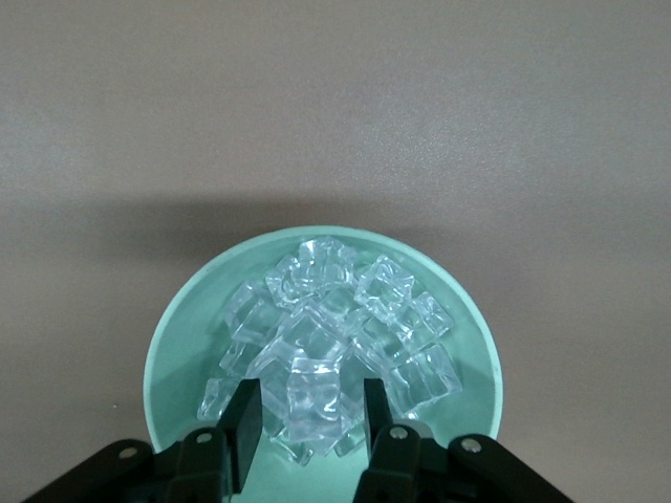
What is the distance between the spot at pixel (57, 21) and the spot at pixel (395, 468), measured point to point (cm)? Just the number.
22.7
From where the camera is, is the spot at pixel (395, 468) the more distant one compared to the spot at pixel (445, 159)?
No.
Camera-to-spot at pixel (458, 274) range (cm)? Just the number.
19.7
I'd like the distance from the camera to the spot at pixel (296, 264). Report lengths in cm. Just the number.
17.0
the depth at the spot at pixel (451, 94) (cm)? Just the number.
18.4
depth from camera for the spot at pixel (57, 21)
Report lengths in cm. Just the number.
18.2
How far does the camera sit from the spot at pixel (86, 475) (cm)? Just the number.
9.8
